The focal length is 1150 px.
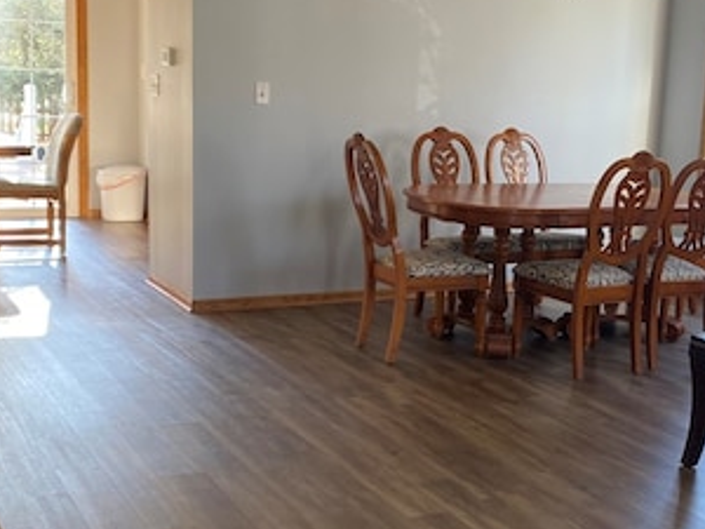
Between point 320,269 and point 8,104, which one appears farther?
point 8,104

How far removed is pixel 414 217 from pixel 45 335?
7.31ft

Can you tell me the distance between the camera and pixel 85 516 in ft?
11.4

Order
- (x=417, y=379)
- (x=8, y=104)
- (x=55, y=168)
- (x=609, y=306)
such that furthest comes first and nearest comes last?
(x=8, y=104) > (x=55, y=168) > (x=609, y=306) > (x=417, y=379)

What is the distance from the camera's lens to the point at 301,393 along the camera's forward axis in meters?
4.78

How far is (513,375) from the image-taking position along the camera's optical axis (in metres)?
5.16

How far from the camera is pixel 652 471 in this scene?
12.8 ft

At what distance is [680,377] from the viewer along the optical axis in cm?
519

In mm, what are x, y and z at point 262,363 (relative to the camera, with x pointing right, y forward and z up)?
(-401, 5272, -446)

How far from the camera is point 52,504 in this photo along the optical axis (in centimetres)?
356

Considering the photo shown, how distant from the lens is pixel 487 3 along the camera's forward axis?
22.3 ft

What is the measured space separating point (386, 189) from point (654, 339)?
1.46 m

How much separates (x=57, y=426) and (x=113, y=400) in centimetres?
36

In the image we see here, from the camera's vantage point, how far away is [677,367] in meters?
5.36

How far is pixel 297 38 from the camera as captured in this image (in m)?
6.33

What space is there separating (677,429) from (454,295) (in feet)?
5.46

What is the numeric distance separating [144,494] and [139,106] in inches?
261

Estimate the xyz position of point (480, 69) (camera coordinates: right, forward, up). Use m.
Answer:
(0.76, 6.85, 1.16)

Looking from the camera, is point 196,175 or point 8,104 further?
point 8,104

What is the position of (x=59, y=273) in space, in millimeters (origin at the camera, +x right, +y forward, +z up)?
(-1758, 7283, -63)

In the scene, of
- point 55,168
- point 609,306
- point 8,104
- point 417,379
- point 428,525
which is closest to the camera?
point 428,525

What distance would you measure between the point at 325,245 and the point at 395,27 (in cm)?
130

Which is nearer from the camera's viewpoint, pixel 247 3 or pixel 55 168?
pixel 247 3
